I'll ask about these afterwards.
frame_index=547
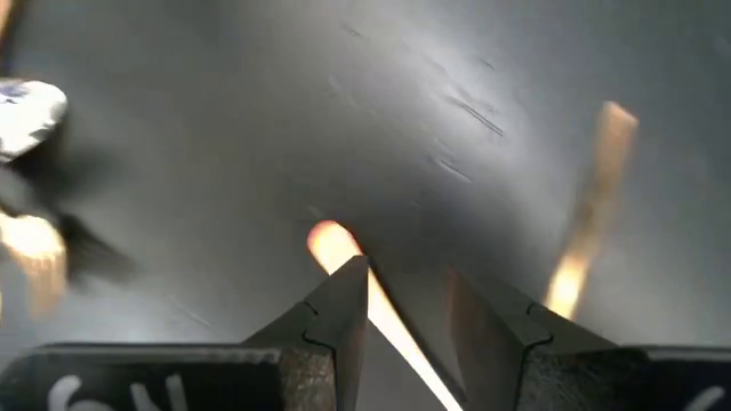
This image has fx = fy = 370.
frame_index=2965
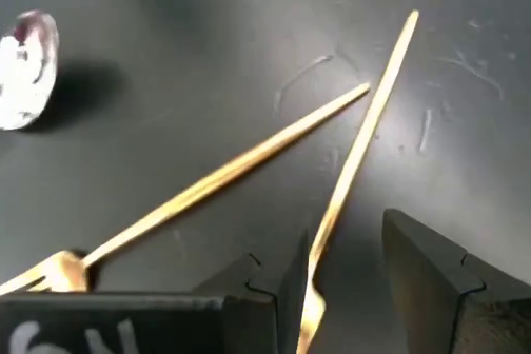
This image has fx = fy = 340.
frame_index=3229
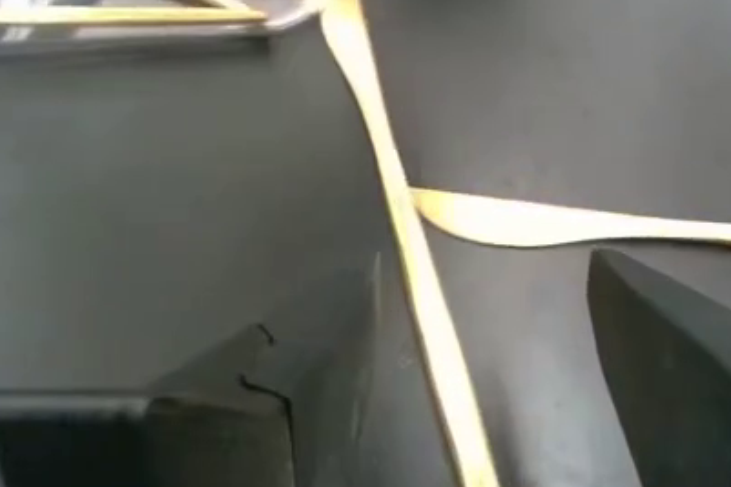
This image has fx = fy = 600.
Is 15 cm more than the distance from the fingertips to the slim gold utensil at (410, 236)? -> yes
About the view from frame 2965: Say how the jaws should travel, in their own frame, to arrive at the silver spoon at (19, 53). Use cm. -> Estimate: 15.9 cm left, 4.9 cm up and 8.4 cm forward.
